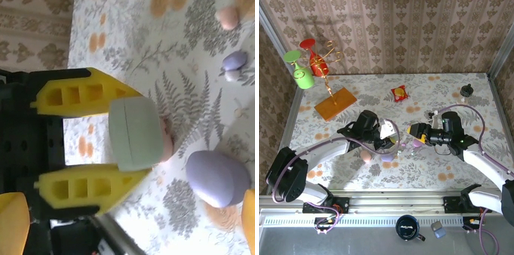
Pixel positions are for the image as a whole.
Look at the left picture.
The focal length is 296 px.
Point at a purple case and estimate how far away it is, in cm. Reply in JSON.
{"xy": [217, 177], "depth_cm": 24.4}
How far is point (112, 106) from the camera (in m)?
0.159
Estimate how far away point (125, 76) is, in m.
0.451
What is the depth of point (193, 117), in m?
0.313
